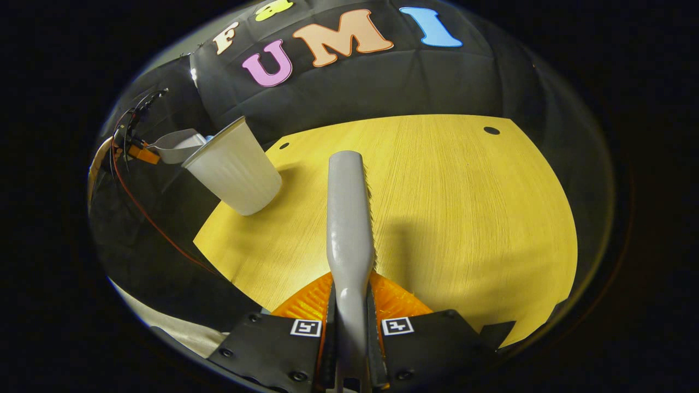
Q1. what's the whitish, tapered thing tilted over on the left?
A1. it looks like a plain plastic cup or small bin.

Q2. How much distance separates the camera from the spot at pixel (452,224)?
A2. roughly 22.3 centimeters

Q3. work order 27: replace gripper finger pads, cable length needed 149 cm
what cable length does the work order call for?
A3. it calls for 149 cm of cable.

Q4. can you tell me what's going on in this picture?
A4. a gripper is holding a long grey object over a yellow wooden table, with a pale cup-like container held by a second arm on the left and colourful letters on a dark backdrop behind.

